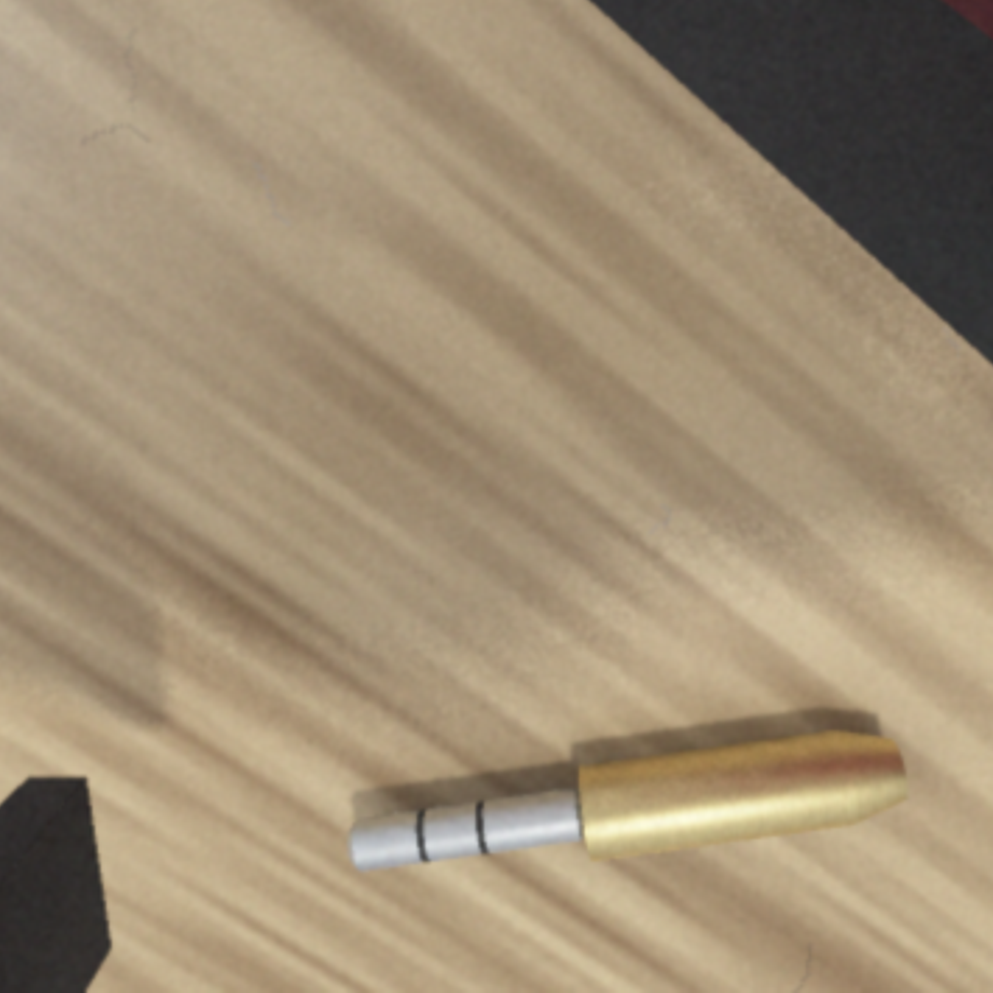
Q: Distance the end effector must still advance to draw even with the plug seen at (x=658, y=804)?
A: 2.2 cm.
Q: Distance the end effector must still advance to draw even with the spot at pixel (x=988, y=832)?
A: 3.2 cm.
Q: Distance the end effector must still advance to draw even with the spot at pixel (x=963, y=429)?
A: 3.0 cm.
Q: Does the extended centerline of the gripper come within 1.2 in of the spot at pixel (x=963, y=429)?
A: No.
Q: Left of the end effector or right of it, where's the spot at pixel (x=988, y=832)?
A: Right.
